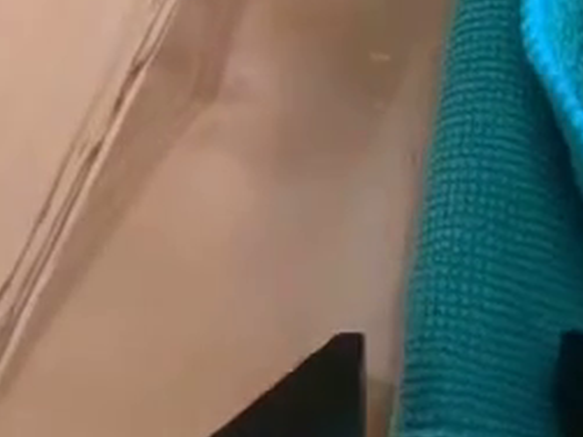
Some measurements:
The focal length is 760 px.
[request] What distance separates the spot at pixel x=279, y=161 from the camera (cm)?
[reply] approx. 13.7 cm
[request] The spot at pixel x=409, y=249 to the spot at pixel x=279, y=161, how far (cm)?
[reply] approx. 2.8 cm
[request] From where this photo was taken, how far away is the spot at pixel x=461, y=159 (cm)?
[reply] approx. 11.4 cm
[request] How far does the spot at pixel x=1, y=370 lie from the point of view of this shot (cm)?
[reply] approx. 12.7 cm
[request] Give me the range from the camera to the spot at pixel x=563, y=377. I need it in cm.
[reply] approx. 9.7 cm
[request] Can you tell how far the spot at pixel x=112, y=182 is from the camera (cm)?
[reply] approx. 13.6 cm
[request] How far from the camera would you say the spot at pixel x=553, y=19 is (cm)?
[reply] approx. 12.0 cm
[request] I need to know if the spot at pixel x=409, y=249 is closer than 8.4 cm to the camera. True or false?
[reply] false
